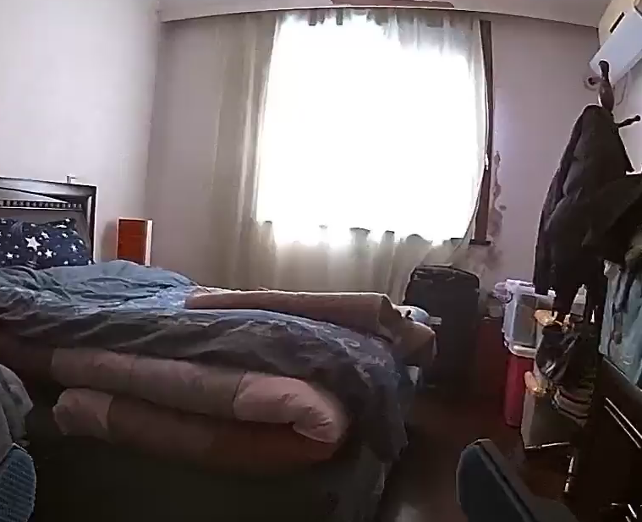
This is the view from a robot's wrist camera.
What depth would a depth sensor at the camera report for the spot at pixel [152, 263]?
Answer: ~3.77 metres
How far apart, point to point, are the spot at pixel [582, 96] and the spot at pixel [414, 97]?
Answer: ~1.20 metres
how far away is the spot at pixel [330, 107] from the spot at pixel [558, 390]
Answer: ~2.34 metres
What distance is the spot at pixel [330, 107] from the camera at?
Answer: ~3.45 metres
